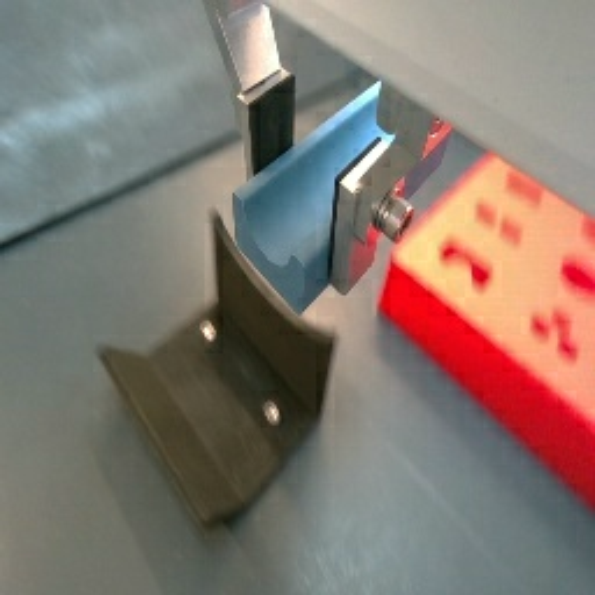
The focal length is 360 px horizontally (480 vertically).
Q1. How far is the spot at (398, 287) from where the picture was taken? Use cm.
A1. about 30.8 cm

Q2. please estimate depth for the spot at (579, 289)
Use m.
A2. about 0.318 m

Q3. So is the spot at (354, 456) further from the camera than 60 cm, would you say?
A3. no

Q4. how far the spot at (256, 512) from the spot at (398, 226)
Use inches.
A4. about 7.1 in

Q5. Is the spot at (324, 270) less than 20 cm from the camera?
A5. yes

